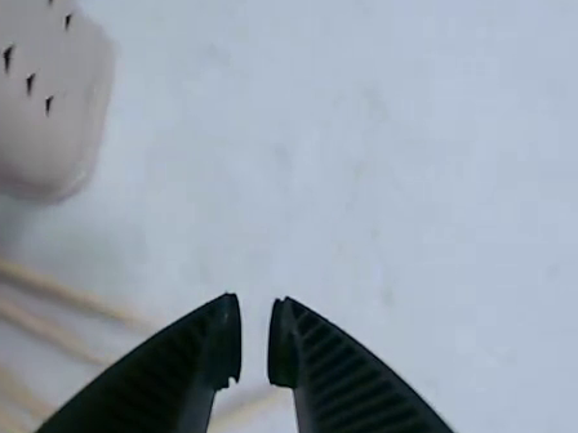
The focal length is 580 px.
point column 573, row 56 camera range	24.3 cm
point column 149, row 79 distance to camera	22.9 cm
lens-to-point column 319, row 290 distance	21.9 cm
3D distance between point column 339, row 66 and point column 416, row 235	7.4 cm
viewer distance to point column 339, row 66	23.5 cm
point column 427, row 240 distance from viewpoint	22.6 cm
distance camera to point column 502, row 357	22.0 cm
